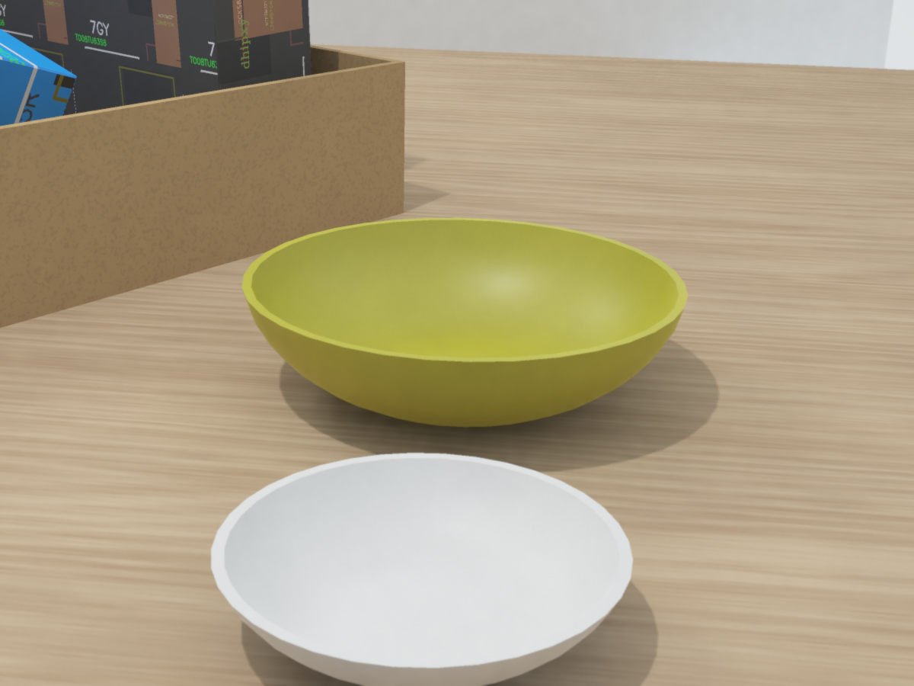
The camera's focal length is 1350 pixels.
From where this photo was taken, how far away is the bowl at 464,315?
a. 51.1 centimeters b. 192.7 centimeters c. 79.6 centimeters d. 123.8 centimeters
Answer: a
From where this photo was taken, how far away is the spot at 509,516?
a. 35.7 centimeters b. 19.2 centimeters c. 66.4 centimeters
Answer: a
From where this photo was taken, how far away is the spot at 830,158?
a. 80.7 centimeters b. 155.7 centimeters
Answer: a
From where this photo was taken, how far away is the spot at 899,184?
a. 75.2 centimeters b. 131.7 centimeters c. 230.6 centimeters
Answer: a
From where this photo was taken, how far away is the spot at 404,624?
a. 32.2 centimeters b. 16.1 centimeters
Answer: a
